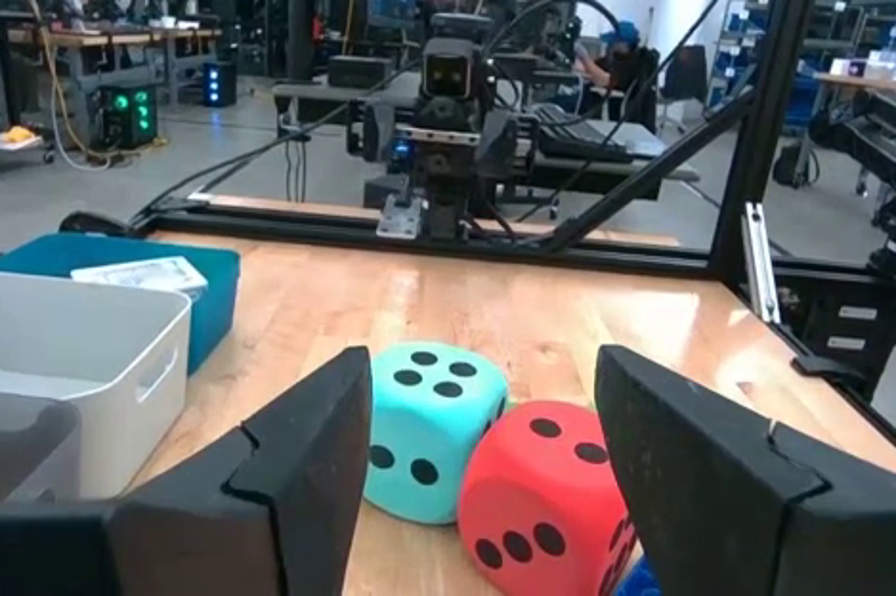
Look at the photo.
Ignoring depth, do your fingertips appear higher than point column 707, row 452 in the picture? yes
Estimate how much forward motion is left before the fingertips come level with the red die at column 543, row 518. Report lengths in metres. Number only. 0.135
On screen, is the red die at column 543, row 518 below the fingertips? yes
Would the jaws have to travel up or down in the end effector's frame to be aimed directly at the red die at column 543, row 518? down
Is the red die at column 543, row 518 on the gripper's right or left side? right
